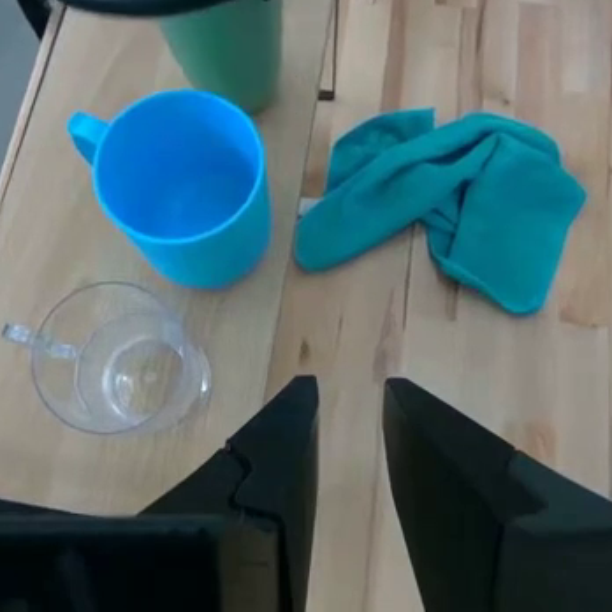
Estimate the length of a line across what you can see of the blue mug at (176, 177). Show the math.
Physical span ≈ 11.3 cm
Opposite edges: (155, 93), (204, 287)
Span in pixels = √((204 - 155)² + (287 - 93)²) = 200 px
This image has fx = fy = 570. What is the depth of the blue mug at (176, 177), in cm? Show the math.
Distance from the camera = focal length × physical span / span in pixels = 570 × 11.3 / 200 = 32.2 cm
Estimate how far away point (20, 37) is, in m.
1.654
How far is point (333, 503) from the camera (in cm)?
48.6
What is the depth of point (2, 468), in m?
0.359
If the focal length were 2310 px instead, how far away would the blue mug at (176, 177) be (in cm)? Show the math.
Distance from the camera = focal length × physical span / span in pixels = 2310 × 11.3 / 200 = 130.5 cm
